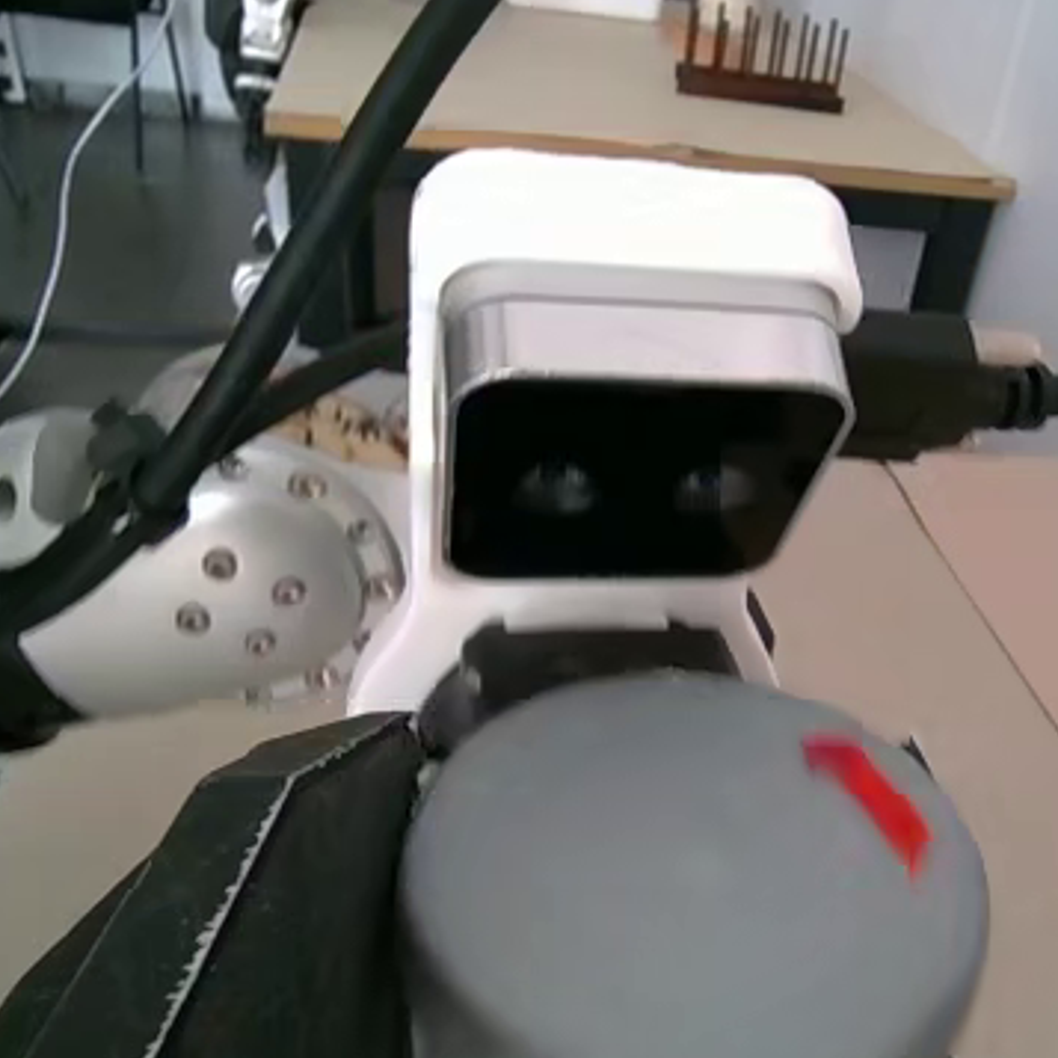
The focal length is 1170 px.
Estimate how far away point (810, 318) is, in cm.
11.8
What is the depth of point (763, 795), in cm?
9.6
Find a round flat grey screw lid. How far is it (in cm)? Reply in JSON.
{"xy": [694, 893], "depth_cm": 8.8}
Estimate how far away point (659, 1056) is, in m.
0.08
